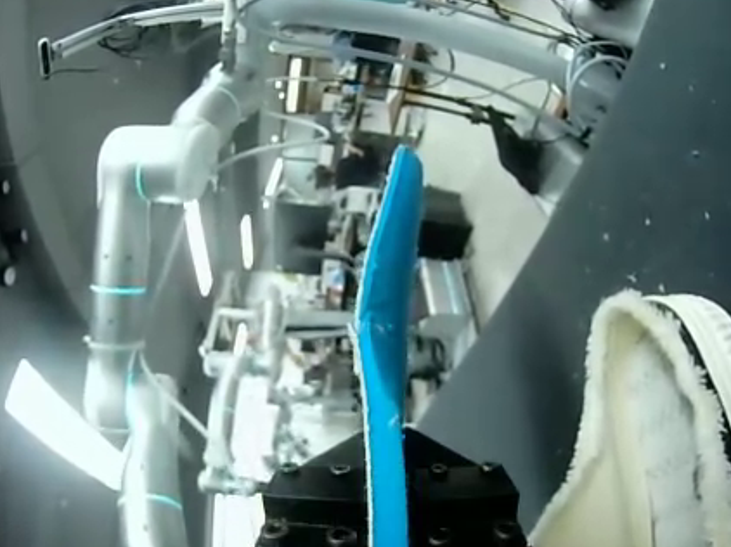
Estimate the camera's range to the surface at (402, 504). (in m)
Around 0.071 m

which of the surface at (527, 153) and the surface at (430, 32) does the camera see from farther away
The surface at (527, 153)

What's the camera depth reading for the surface at (378, 395), in m?
Around 0.091 m

Could you figure out which of the surface at (139, 99) and the surface at (621, 227) is farther away?
The surface at (139, 99)

What's the straight distance from the surface at (402, 504) over to the surface at (621, 227), in m?
Around 0.211 m

Does the surface at (349, 182) lie beyond 7.3 m of the camera? Answer yes or no.
No

Measure the surface at (378, 395) to the surface at (139, 99), straight line. (in m)
Around 4.532 m

